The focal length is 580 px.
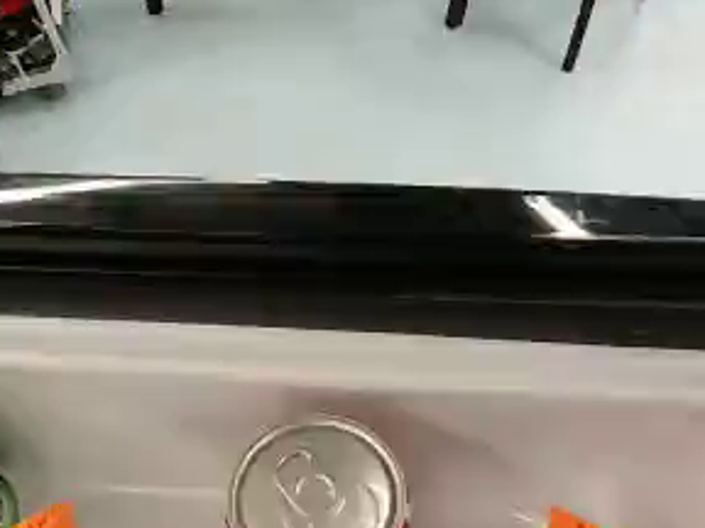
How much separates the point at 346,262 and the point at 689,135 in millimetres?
1594

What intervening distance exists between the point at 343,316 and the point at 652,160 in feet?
4.860

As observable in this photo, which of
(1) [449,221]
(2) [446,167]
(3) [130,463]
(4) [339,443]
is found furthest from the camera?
(2) [446,167]

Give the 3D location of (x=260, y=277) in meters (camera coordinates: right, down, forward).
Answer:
(-0.022, 0.003, 0.139)

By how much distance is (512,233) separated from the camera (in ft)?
0.433

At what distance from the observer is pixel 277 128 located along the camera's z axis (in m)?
1.519

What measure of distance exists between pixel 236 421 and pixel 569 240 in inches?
5.01

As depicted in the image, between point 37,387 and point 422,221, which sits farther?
point 37,387

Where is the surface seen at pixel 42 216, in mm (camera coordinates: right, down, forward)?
(-72, -11, 137)

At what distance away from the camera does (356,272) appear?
5.39 inches

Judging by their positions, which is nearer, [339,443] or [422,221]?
[422,221]

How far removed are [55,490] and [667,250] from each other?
25.9 cm

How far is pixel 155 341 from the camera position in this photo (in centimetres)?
15.1

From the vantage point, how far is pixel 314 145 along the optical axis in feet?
4.849

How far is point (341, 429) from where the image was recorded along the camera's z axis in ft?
0.578

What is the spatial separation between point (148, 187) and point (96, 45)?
1827 millimetres

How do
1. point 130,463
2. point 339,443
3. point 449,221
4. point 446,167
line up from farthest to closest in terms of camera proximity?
point 446,167 > point 130,463 > point 339,443 > point 449,221

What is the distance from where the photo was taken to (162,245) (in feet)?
0.447

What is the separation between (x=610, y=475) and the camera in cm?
19.7

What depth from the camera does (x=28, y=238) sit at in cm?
13.6

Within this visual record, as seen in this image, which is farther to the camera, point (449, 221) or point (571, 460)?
point (571, 460)

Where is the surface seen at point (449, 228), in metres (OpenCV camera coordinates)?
(0.021, -0.007, 0.133)
